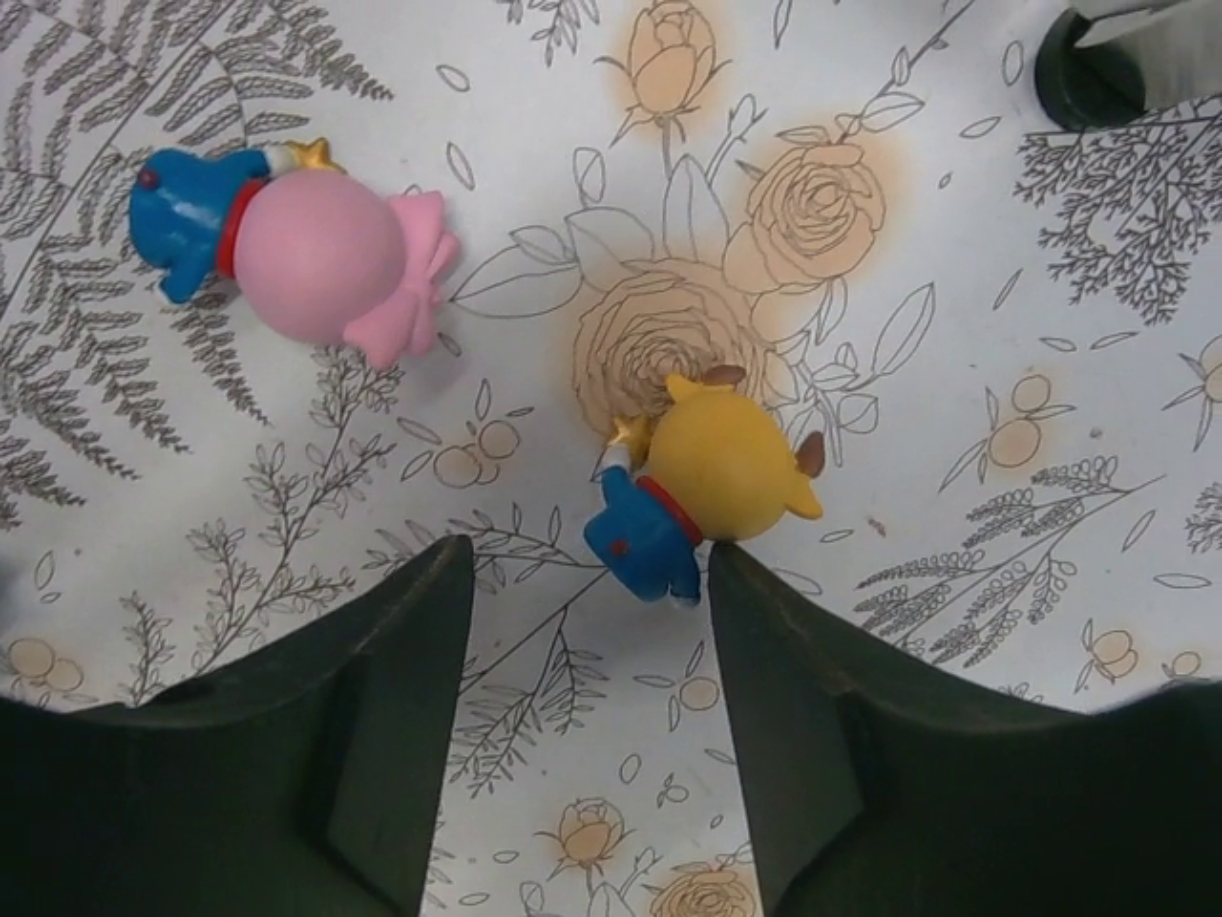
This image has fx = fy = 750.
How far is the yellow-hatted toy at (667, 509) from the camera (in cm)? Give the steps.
Actual size ≈ 4.0 cm
Edge pixels: (604, 561), (774, 422)
Size in pixels = √((774 − 604)² + (561 − 422)²) = 220 px
Distance from the camera = focal length × actual size ÷ size in pixels = 750 × 4.0 ÷ 220 = 13.6 cm
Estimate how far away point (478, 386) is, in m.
0.15
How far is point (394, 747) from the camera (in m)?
0.10
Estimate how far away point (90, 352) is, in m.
0.15
